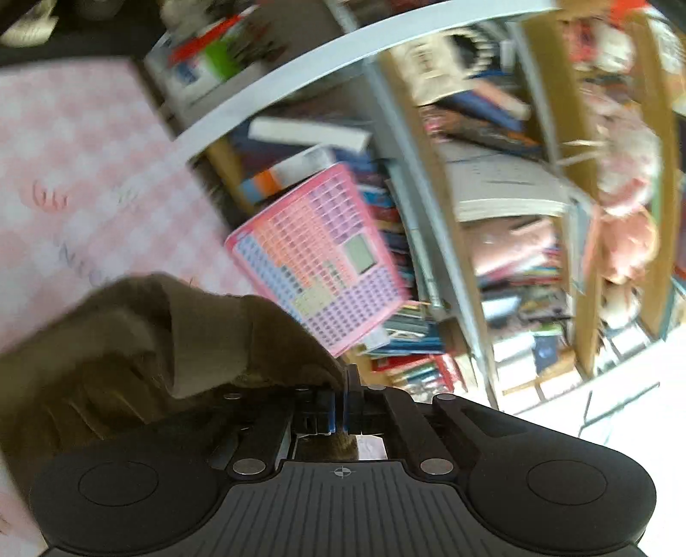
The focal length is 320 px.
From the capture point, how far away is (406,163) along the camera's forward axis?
0.55 metres

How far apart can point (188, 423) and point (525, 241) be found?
1.801ft

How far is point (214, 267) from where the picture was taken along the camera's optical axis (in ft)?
1.32

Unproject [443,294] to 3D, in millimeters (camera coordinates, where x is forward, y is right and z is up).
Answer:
(791, 252, 3)

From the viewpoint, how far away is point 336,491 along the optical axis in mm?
53

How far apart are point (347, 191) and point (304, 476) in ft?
1.52

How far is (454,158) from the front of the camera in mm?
446

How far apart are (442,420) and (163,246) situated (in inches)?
13.59

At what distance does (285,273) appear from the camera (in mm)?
495

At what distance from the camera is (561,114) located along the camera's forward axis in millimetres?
398

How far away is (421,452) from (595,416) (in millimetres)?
1928

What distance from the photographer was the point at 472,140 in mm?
458

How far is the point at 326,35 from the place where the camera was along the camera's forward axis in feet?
1.64

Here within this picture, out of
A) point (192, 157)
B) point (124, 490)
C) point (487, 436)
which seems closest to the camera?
point (124, 490)

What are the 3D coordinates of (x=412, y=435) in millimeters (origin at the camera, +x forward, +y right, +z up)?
(71, 16, -34)

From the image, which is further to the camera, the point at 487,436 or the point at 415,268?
the point at 415,268

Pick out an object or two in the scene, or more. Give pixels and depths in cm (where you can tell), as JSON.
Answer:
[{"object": "pink toy keyboard", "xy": [317, 266], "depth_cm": 51.3}, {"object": "pink checked tablecloth", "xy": [77, 142]}, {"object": "cluttered bookshelf", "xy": [492, 214], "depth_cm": 43.7}, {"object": "brown corduroy garment", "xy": [171, 343]}]

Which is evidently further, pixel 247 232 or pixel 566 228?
pixel 566 228
